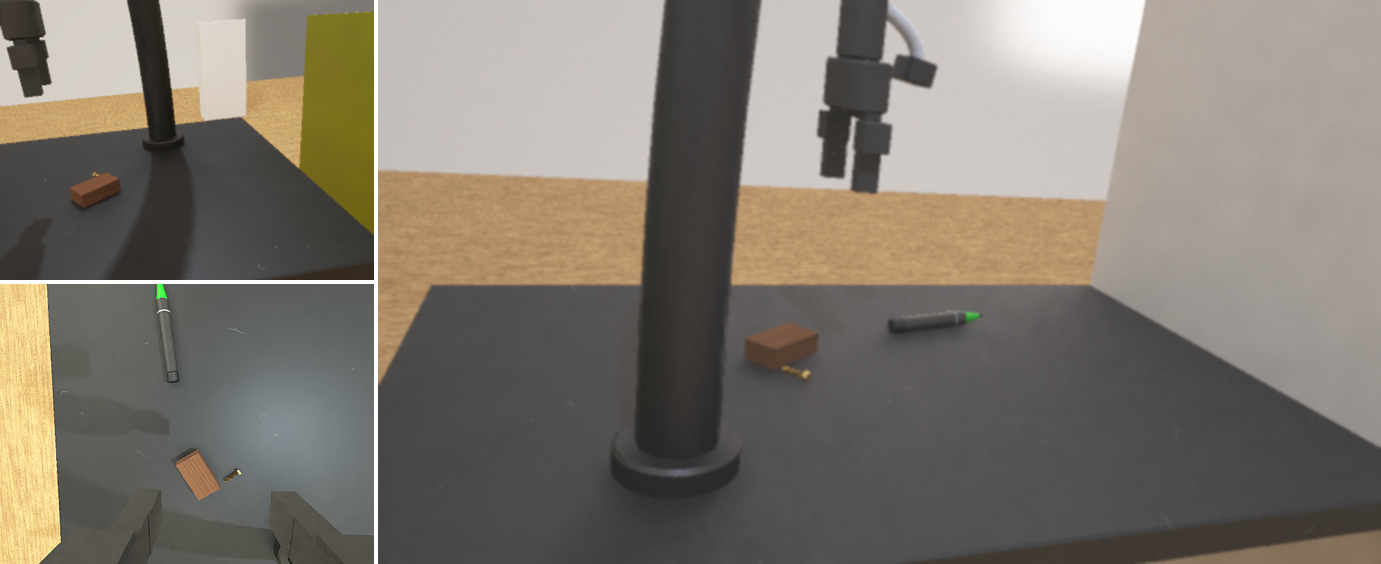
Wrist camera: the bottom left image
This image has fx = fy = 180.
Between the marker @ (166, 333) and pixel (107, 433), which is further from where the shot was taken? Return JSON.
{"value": "pixel (107, 433)"}
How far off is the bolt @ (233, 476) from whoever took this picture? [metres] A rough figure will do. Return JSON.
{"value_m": 0.27}
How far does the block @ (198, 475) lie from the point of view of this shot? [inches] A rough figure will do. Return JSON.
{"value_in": 10}
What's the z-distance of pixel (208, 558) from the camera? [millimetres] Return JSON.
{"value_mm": 292}
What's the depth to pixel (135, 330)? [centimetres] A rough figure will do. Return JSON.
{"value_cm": 26}
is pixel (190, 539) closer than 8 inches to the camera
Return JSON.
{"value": false}
